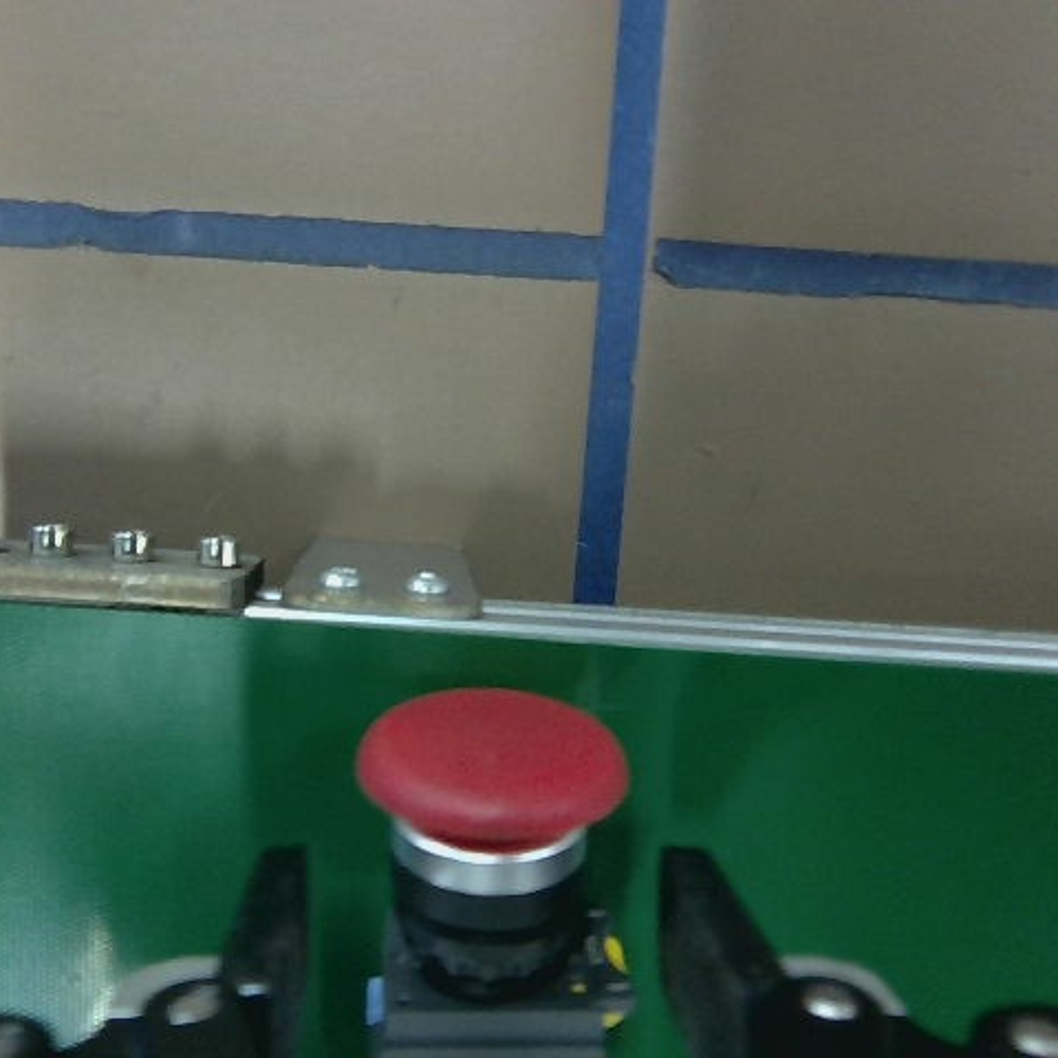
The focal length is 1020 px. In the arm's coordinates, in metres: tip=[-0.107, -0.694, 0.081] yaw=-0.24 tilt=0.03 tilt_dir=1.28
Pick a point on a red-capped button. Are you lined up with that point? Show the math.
Red-capped button: at (492, 770)
Spot straight below the gripper: (497, 899)
Offset right in the picture: about -0.002 m
Offset up in the picture: about 0.023 m
Picture right, in the arm's axes = (cos(yaw), sin(yaw)) = (cos(-0.24), sin(-0.24)) = (0.971, -0.238)
Picture up, in the arm's axes = (-sin(yaw), cos(yaw)) = (0.238, 0.971)
Move = offset right * picture right + offset up * picture up = -0.002 * (0.971, -0.238) + 0.023 * (0.238, 0.971) = (0.004, 0.023) m
Target = tip + move = (-0.107, -0.694) + (0.004, 0.023) = (-0.103, -0.671) m
Distance to move = sqrt(0.004^2 + 0.023^2) = 0.023 m
Lined up (within 0.02 m)? 0.023 >= 0.02, so no
